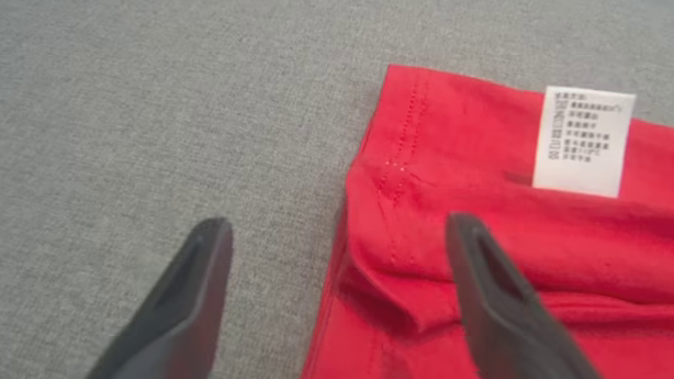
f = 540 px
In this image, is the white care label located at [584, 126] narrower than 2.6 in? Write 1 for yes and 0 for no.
1
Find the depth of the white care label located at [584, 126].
The white care label located at [584, 126] has a depth from the camera of 0.170 m.
